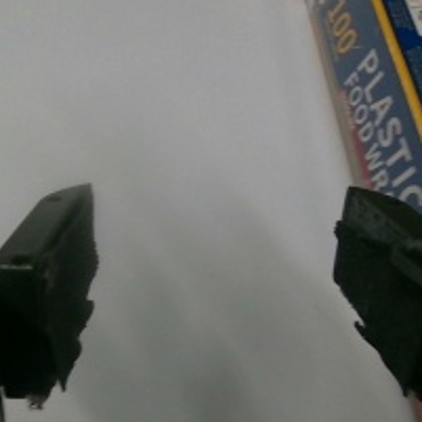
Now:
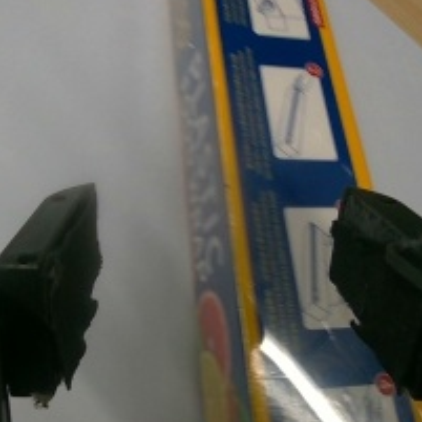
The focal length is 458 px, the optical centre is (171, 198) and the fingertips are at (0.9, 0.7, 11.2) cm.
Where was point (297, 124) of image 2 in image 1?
out of view
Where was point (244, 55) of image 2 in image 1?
[416, 51]
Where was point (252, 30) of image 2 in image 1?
[418, 33]
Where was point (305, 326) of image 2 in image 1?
out of view
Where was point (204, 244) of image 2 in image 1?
[396, 195]
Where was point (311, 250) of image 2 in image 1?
out of view
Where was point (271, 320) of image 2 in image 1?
out of view
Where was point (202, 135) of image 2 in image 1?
[383, 113]
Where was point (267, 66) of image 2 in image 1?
out of view
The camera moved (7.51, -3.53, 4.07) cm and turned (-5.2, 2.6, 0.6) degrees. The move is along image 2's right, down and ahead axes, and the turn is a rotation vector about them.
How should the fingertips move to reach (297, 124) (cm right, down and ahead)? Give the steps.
Match in image 1: out of view, so can't triangulate
Depth by eye ~ 15.7 cm
Right of the camera = (x - centre x) * depth / focal length = (297 - 171) * 15.7 / 458 = 4.3 cm
Down from the camera = (y - centre y) * depth / focal length = (124 - 198) * 15.7 / 458 = -2.5 cm
Offset = (right, down, depth) - fingertips = (4.3, -2.5, 15.7) - (0.9, 0.7, 11.2) = (3.4, -3.2, 4.5) cm
Would closing now pinch that exact spot? no
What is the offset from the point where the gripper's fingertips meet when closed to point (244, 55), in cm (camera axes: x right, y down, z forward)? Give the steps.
Match in image 1: (416, 51)
Lens distortion: small
Without the rotation = (416, 51) rotated by (5.2, -2.6, -0.6) degrees = (396, 5)
Shift in x = 396 - 244 = 152 px
Pixels from centre = 396 - 171 = 225 px
Depth = (focal length * move right - pixels from centre * move ahead) / shift = (458 * 7.51 - 225 * 4.07) / 152 = (3439.58 - 915.75) / 152 = 2523.83 / 152 = 16.6 cm
Right of the camera = (x - centre x) * depth / focal length = (244 - 171) * 16.6 / 458 = 2.6 cm
Down from the camera = (y - centre y) * depth / focal length = (55 - 198) * 16.6 / 458 = -5.2 cm
Offset = (right, down, depth) - fingertips = (2.6, -5.2, 16.6) - (0.9, 0.7, 11.2) = (1.7, -5.9, 5.4) cm
Would closing now pinch that exact spot? no
